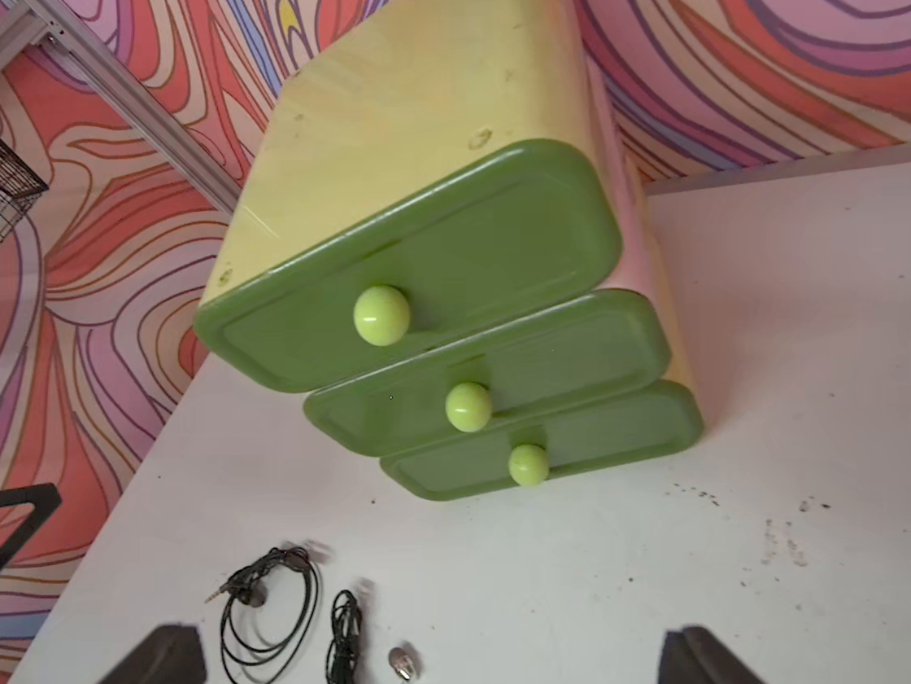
By how much, and which way, is the green drawer at 642,424 off to the side of the gripper? In inches, please.
4.4 to the right

Please estimate how far the green drawer at 642,424 lies ahead of the gripper tips along its pointing axis. In inches, please. Leave out the unit.
7.6

With depth held fixed, what translation aligns the gripper with the top drawer at 426,183? In inches, please.
0.3 to the left, 1.9 up

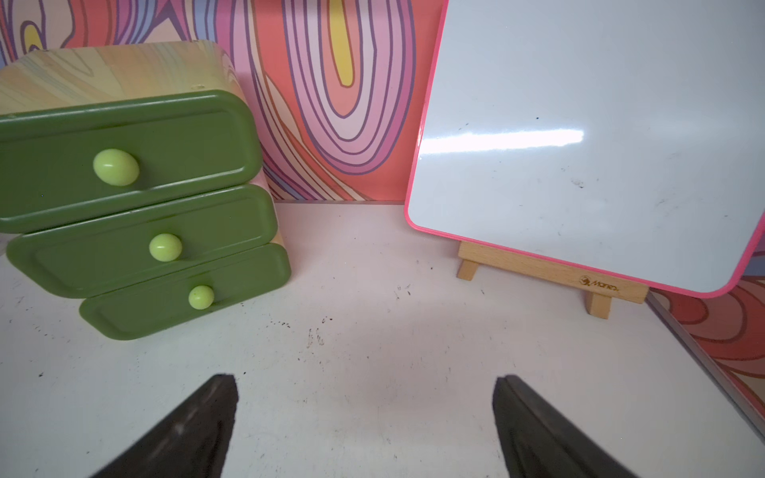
By how much, and which way, is the round knob at 115,166 off to the side of the gripper? In inches, please.
7.0 to the left

Please estimate how far the drawer knob at 165,247 lies ahead of the gripper tips along its pointing axis. In inches, please. Leave out the unit.
5.6

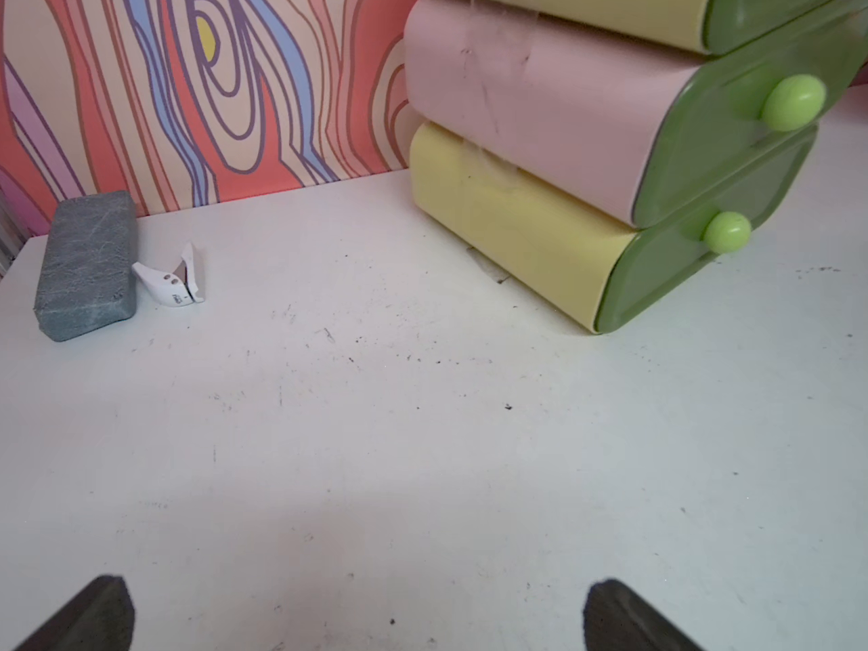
By how much, and which way, is the white clip off to the side of the gripper? In inches, please.
6.0 to the left

Please estimate how far the white clip lies ahead of the gripper tips along its pointing axis. In inches, please. Leave out the unit.
10.7

